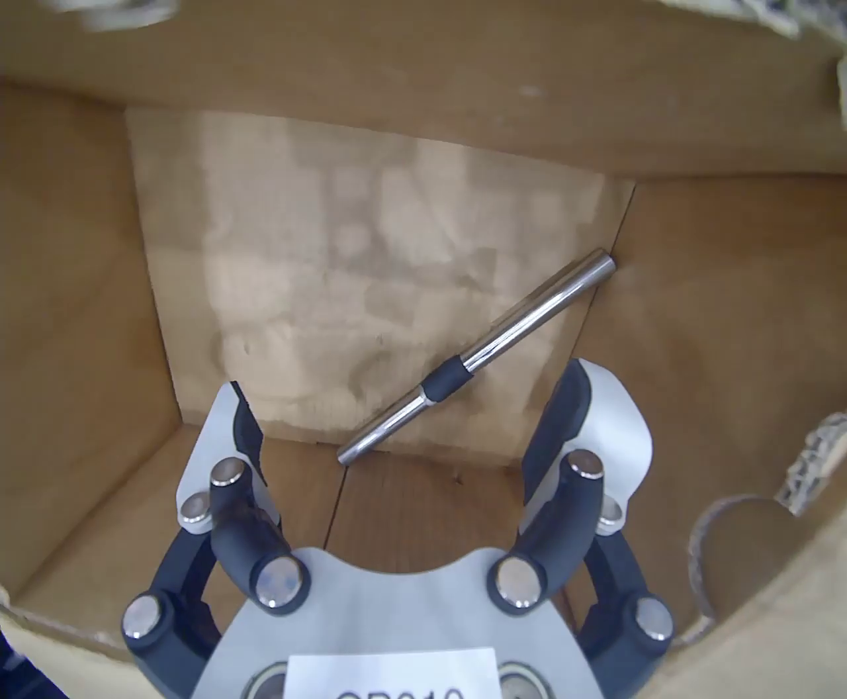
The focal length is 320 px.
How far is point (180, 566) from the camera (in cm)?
7.3
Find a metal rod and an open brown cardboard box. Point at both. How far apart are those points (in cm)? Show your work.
Metal rod: pixel (529, 319), depth ≈ 19.6 cm
Open brown cardboard box: pixel (73, 316), depth ≈ 16.6 cm
Difference across the image ≈ 25.8 cm
Depth difference = 19.6 - 16.6 = 3.0 cm
Straight-line distance = √(difference across the image² + depth difference²) = √(25.8² + 3.0²) = 26.0 cm
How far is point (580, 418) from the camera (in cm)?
8.3
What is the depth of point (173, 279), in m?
0.21
